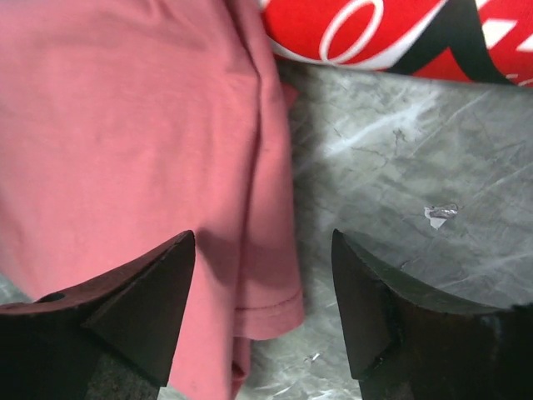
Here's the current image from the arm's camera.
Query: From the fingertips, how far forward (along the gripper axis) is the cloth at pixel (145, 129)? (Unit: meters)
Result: Around 0.043 meters forward.
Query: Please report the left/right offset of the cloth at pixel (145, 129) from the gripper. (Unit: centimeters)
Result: Approximately 5.6 centimeters left.
